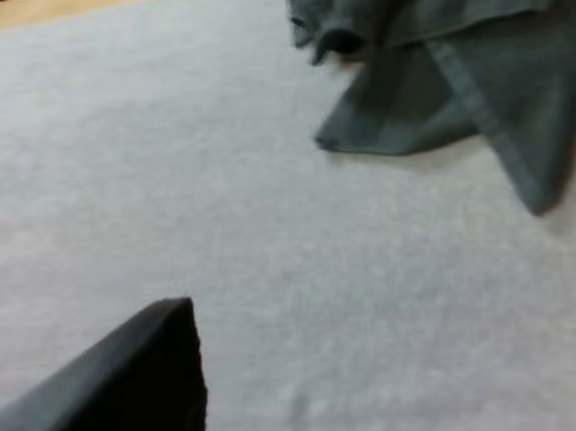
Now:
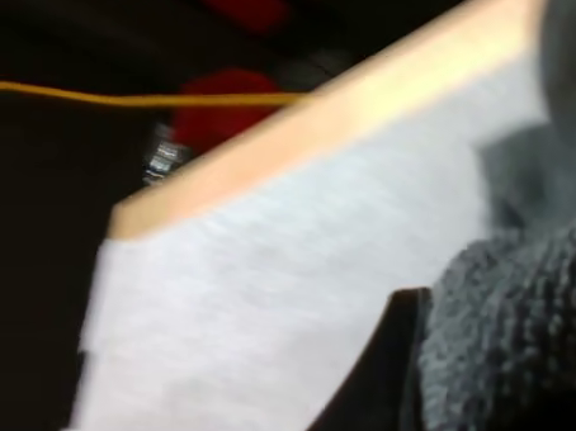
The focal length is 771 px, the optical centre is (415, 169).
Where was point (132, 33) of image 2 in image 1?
out of view
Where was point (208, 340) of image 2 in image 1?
[19, 119]
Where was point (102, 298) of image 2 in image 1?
out of view
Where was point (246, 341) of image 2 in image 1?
[60, 119]
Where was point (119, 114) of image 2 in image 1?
out of view
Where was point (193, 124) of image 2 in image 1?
out of view
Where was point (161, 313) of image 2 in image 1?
out of view
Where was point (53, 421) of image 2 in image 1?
out of view
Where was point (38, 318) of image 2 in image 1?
out of view
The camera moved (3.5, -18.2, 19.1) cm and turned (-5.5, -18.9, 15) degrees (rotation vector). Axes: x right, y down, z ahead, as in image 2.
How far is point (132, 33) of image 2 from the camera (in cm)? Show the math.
Match in image 1: out of view, so can't triangulate
Depth by eye ≈ 117.1 cm
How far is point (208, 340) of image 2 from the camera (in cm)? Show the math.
Match in image 1: (19, 119)
Lens distortion: small
With the camera's turn undone = (19, 119) rotated by (5.5, 18.9, -15) degrees = (291, 116)
Parallax in y = 116 − 340 = -224 px
Pixels from centre = 116 − 169 = -53 px
Depth = (focal length × move down − pixels from centre × move ahead) ÷ parallax = (771 × (-18.2) − (-53) × 19.1) ÷ (-224) = (-14032.2 − (-1012.3)) ÷ (-224) = -13019.9 ÷ (-224) = 58.1 cm
